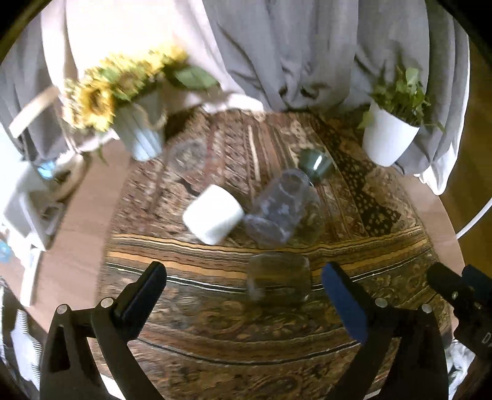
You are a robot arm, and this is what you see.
Side to side, the width of the white cup is about 7 centimetres.
The white pot at x=388, y=136 and the white cup differ in depth, and the closer of them is the white cup.
